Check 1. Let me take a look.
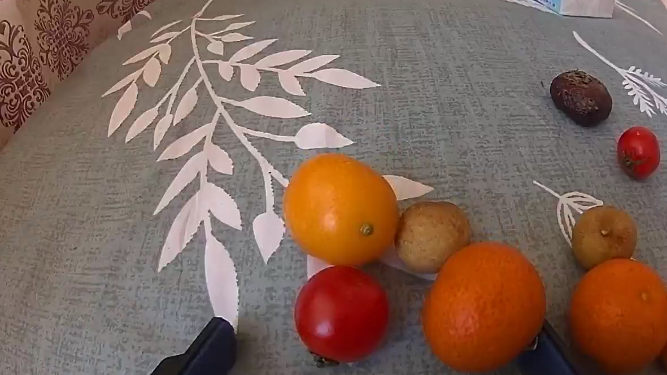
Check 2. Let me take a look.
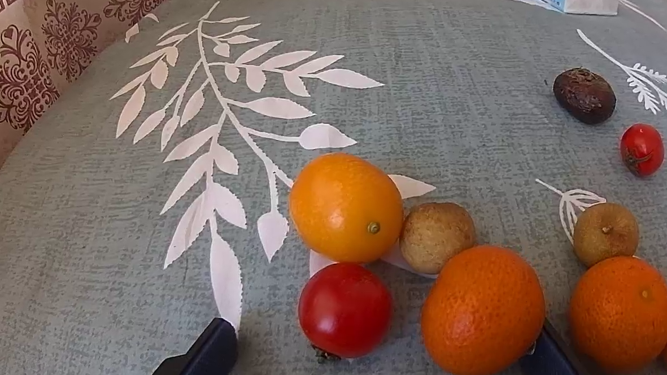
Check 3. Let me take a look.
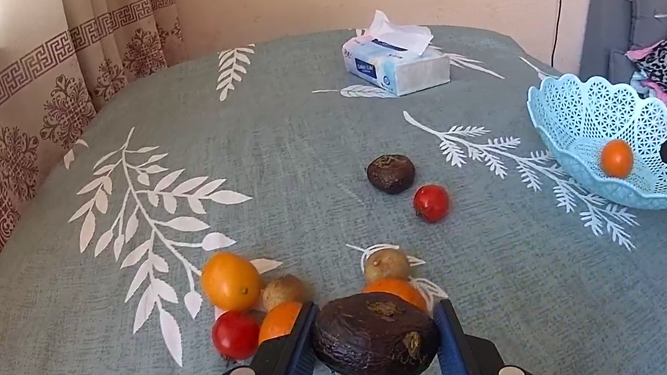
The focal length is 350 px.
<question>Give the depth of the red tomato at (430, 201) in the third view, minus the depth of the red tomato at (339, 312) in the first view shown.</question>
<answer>16.0 centimetres</answer>
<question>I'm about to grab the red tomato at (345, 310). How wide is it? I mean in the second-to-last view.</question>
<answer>Around 2.8 centimetres</answer>
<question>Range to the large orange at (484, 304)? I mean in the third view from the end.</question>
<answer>Around 8.2 centimetres</answer>
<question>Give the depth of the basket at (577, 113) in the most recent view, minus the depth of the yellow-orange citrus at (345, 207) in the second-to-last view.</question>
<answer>24.2 centimetres</answer>
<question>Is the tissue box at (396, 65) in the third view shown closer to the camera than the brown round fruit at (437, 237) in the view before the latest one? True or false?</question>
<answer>False</answer>
